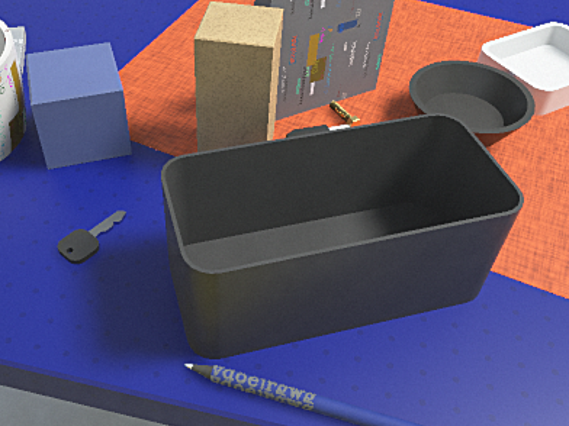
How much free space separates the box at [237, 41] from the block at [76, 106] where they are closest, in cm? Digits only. 4.7
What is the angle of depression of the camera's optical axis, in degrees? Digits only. 47
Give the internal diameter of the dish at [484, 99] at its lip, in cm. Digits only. 7.6
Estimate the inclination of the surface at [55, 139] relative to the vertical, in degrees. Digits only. 0
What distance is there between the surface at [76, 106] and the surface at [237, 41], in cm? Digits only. 11.3
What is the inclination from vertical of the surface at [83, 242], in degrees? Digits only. 90
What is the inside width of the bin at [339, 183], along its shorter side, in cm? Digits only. 7.6
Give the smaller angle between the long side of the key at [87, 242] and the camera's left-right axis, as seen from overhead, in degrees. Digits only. 52
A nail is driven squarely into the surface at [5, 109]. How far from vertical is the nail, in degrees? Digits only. 86
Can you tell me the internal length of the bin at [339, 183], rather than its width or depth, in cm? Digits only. 16.7
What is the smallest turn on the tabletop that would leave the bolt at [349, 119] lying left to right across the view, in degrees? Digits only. 58
